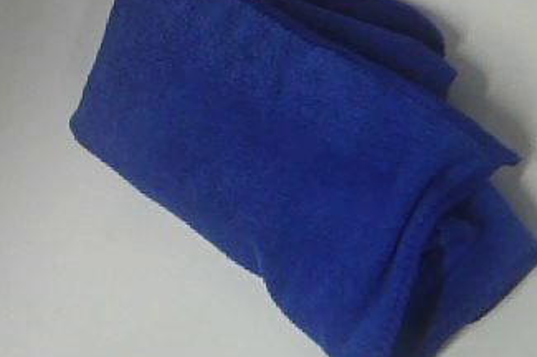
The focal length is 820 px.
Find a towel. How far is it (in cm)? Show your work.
Pixel: (265, 91)
Edges: (212, 240), (412, 7)
Apparent size = √((412 − 212)² + (240 − 7)²) = 307 px
Real size ≈ 11.7 cm
Distance = focal length × real size / apparent size = 820 × 11.7 / 307 = 31.3 cm
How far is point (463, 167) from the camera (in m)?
0.267
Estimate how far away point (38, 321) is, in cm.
41.5
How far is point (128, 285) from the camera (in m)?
0.393
